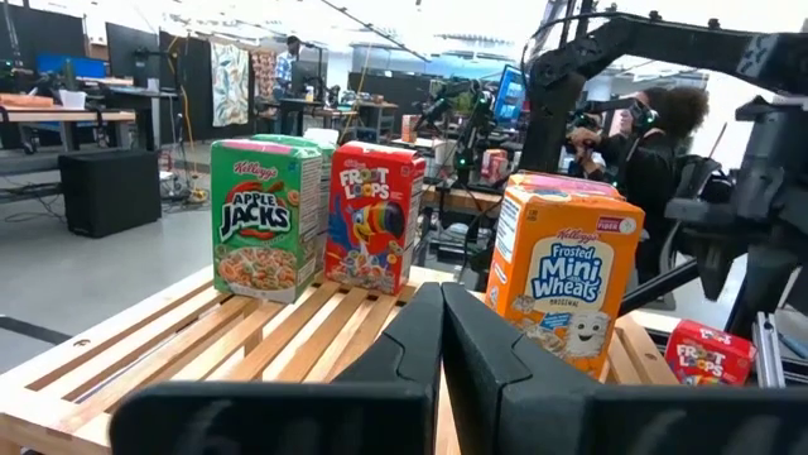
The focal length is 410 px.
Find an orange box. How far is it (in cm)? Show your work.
Pixel: (568, 233)
Edges: (495, 252), (623, 291)
Apparent size = sqrt((623 - 495)**2 + (291 - 252)**2) = 134 px
Real size ~ 8.0 cm
Depth = focal length * real size / apparent size = 410 * 8.0 / 134 = 24.5 cm
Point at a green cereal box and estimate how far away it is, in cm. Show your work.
Pixel: (265, 172)
Edges: (259, 297), (266, 142)
Apparent size = sqrt((266 - 259)**2 + (297 - 142)**2) = 155 px
Real size ~ 12.4 cm
Depth = focal length * real size / apparent size = 410 * 12.4 / 155 = 32.8 cm
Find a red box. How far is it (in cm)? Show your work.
Pixel: (376, 171)
Edges: (362, 286), (381, 145)
Apparent size = sqrt((381 - 362)**2 + (286 - 145)**2) = 142 px
Real size ~ 12.7 cm
Depth = focal length * real size / apparent size = 410 * 12.7 / 142 = 36.7 cm
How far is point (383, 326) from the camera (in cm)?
32.7
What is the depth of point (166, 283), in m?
2.374
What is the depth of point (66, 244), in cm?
273.9
